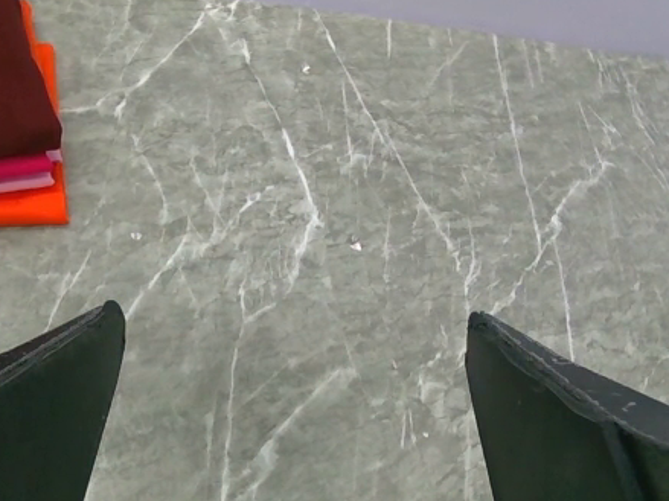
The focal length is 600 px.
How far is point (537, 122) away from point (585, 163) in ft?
0.23

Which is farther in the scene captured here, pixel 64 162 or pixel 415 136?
pixel 415 136

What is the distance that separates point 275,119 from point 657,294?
0.42m

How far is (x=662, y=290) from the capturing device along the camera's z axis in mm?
621

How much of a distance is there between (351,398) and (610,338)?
276 millimetres

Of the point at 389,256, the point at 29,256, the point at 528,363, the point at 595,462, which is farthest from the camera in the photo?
the point at 389,256

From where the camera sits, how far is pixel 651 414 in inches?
3.35

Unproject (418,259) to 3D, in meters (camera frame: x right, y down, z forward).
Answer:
(0.072, 0.008, 0.519)

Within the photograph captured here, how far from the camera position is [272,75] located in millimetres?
564

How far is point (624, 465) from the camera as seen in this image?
0.241ft

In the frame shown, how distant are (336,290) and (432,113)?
0.820 feet

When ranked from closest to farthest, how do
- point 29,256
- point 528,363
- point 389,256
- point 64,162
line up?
1. point 528,363
2. point 29,256
3. point 64,162
4. point 389,256

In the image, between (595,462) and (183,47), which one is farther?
(183,47)

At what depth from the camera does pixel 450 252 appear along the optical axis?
1.763 feet

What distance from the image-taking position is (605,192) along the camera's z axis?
0.67 m

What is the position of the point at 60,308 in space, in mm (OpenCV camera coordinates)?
(-181, 38, 386)

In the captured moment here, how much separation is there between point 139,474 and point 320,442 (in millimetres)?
120

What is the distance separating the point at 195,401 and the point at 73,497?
10.92 inches

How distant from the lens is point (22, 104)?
0.36 m

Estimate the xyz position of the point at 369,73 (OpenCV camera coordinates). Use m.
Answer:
(0.036, -0.182, 0.616)

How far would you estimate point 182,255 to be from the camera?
43.8cm

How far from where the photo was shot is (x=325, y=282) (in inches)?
18.59

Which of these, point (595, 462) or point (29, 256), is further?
point (29, 256)
